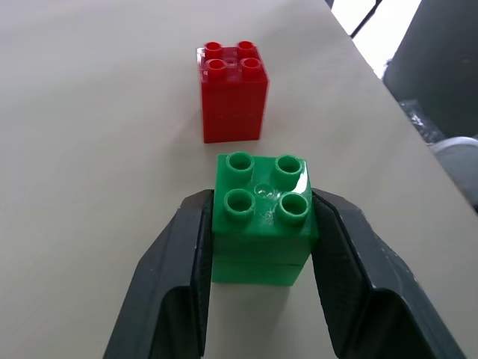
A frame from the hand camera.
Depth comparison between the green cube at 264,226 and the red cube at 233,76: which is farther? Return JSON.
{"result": "red cube"}
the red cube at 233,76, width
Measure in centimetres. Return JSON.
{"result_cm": 3.1}
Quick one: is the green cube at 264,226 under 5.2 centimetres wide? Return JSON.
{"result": true}
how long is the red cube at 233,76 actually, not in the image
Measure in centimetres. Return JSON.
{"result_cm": 4.9}
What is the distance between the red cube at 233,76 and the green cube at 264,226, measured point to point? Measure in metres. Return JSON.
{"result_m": 0.087}
